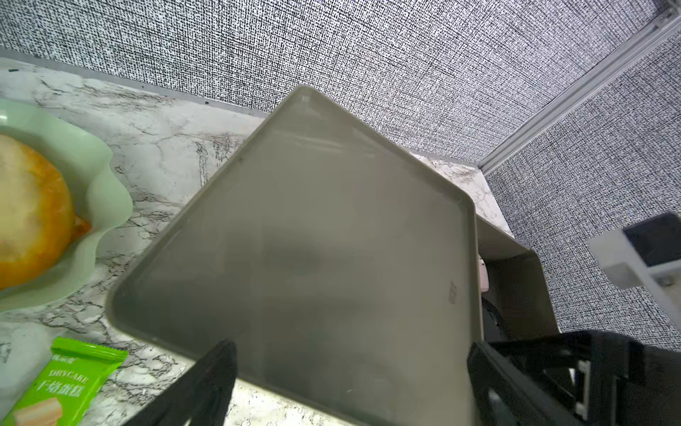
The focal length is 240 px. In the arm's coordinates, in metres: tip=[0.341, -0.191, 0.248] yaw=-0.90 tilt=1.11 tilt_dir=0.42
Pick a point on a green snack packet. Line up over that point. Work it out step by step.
Green snack packet: at (70, 380)
Where the gripper would land: (313, 356)
Gap right in the picture ≈ -0.148 m
Gap up in the picture ≈ -0.009 m
Picture right, in the arm's axes = (cos(yaw), sin(yaw)) = (cos(-0.90), sin(-0.90)) = (0.622, -0.783)
Picture up, in the arm's axes = (-sin(yaw), cos(yaw)) = (0.783, 0.622)
Move = gap right · picture right + gap up · picture up = -0.148 · (0.622, -0.783) + (-0.009) · (0.783, 0.622) = (-0.099, 0.110) m
Goal = tip + move = (0.341, -0.191) + (-0.099, 0.110) = (0.242, -0.081) m
Length of the move = √((-0.099)² + 0.110²) = 0.148 m
Lined up already (within 0.02 m)? 0.148 ≥ 0.02, so no
